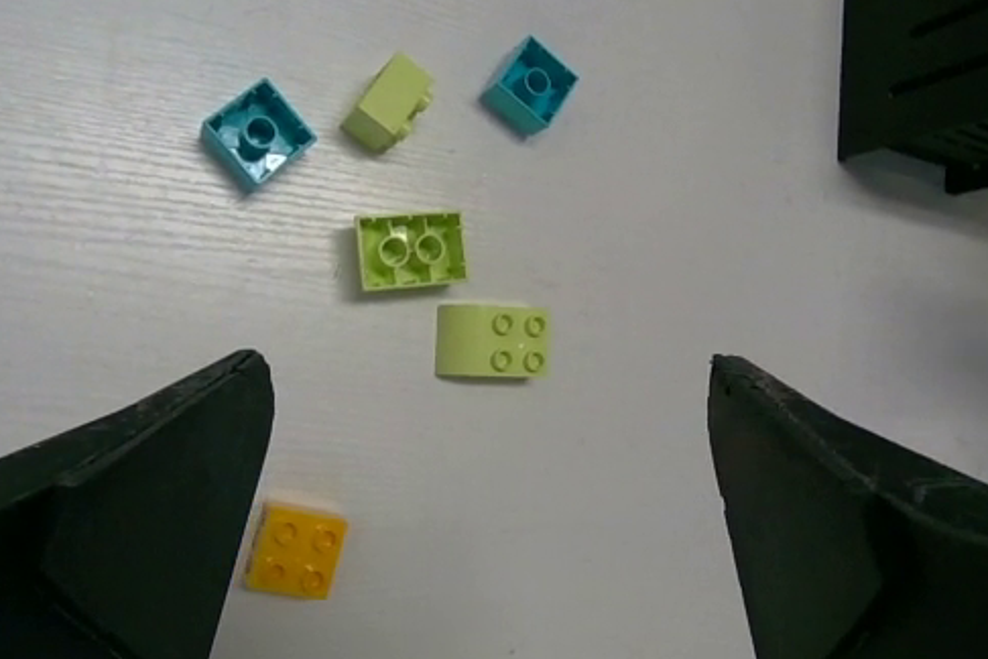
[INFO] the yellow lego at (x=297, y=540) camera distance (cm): 31.4
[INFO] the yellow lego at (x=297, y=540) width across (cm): 3.3
